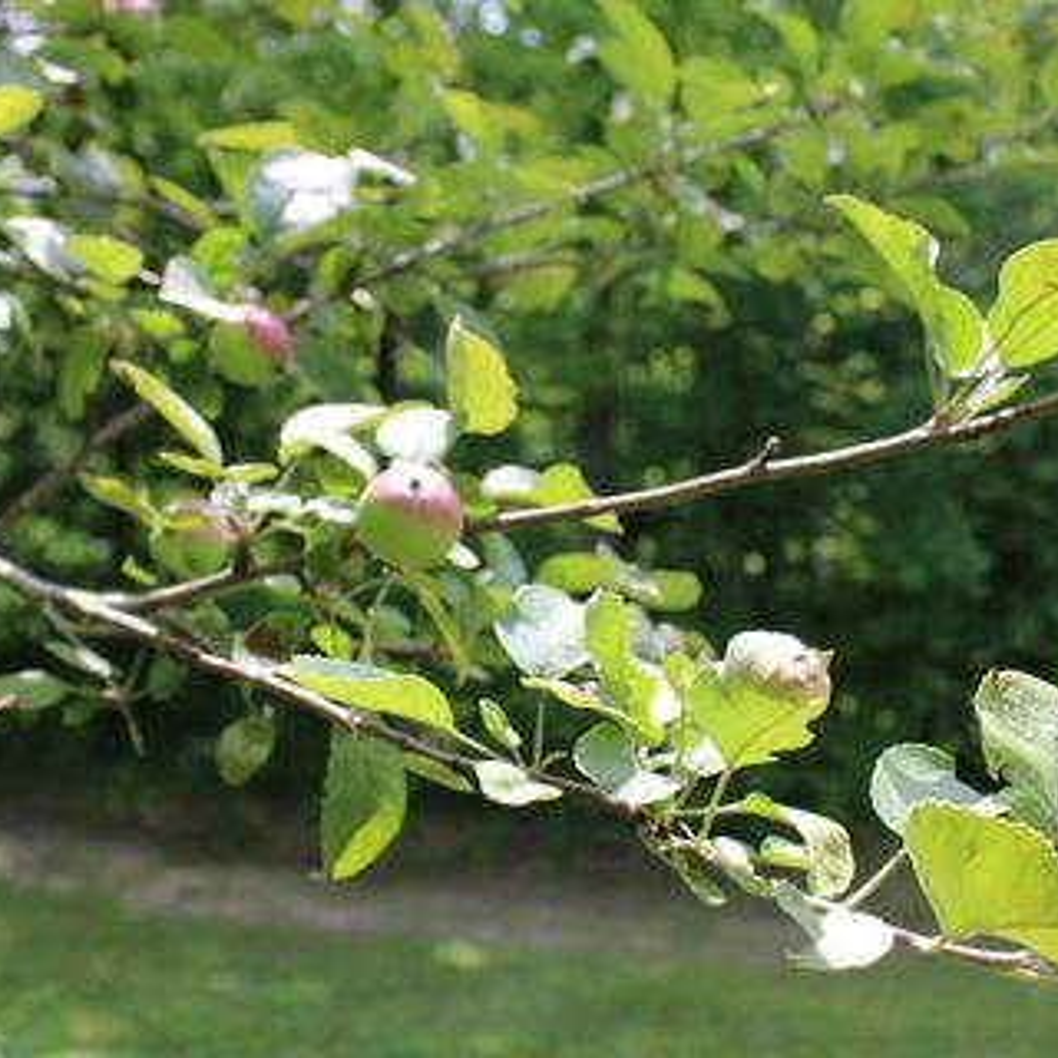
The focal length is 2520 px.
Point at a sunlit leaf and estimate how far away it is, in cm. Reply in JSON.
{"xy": [371, 689], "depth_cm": 81.6}
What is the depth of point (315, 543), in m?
1.057
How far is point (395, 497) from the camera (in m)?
0.970
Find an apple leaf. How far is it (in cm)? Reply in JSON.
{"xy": [358, 805], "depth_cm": 99.1}
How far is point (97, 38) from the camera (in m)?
1.481
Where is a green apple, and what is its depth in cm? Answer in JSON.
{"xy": [411, 517], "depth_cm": 97.1}
